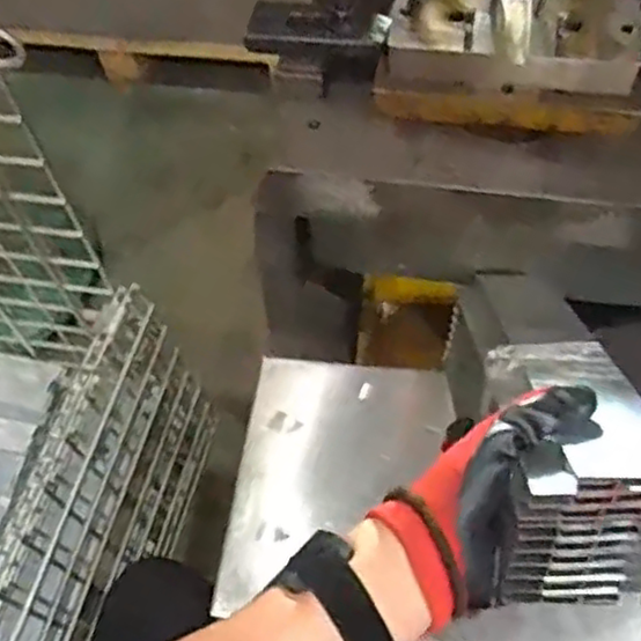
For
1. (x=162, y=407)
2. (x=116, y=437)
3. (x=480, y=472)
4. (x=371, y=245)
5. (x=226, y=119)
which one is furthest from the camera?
(x=226, y=119)

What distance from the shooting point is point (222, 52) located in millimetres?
1577

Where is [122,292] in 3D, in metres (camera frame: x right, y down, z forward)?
(-0.206, -0.029, 0.813)

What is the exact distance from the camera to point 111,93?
1.583 meters

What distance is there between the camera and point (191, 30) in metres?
1.661

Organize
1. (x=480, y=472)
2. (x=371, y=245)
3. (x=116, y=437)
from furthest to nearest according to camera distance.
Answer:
(x=116, y=437) > (x=371, y=245) > (x=480, y=472)

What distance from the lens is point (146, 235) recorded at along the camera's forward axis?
4.914 ft

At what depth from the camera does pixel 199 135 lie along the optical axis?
1565 mm

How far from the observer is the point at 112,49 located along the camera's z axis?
61.33 inches

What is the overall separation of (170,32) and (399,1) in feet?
3.761

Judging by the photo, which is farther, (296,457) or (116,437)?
(116,437)

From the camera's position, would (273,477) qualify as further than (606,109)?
Yes

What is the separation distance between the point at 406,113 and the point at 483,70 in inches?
2.68

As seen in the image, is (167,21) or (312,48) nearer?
(312,48)

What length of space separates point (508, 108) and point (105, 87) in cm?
117.2

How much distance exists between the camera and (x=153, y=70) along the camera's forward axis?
1.589 metres

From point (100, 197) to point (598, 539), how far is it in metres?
1.302

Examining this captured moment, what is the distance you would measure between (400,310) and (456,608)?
2.871 feet

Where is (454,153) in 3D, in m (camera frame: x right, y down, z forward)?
(0.109, -0.136, 0.631)

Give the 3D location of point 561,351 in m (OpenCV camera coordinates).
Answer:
(0.163, 0.021, 0.522)

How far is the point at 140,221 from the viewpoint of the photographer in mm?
1506

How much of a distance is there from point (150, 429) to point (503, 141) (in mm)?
524

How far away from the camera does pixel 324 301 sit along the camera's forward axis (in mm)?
901
